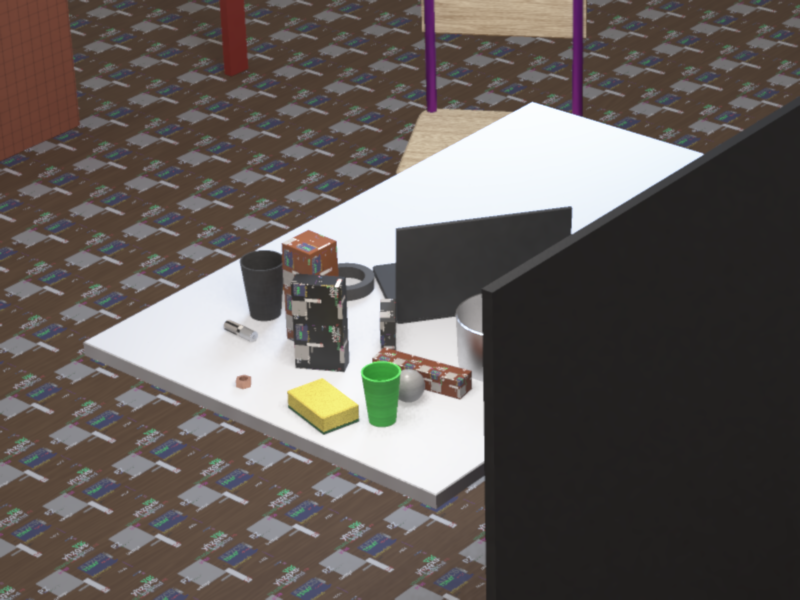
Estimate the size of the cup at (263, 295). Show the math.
Real size ≈ 13.1 cm
Endpoints: (259, 250), (266, 320)
Size in the image = √((266 − 259)² + (320 − 250)²) = 70 px
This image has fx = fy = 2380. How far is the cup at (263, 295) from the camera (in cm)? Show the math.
Depth = focal length × real size ÷ size in the image = 2380 × 13.1 ÷ 70 = 445.4 cm
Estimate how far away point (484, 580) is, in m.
5.13
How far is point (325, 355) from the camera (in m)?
4.15
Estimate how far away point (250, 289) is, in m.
4.30
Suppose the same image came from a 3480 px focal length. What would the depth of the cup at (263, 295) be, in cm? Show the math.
Depth = focal length × real size ÷ size in the image = 3480 × 13.1 ÷ 70 = 651.3 cm
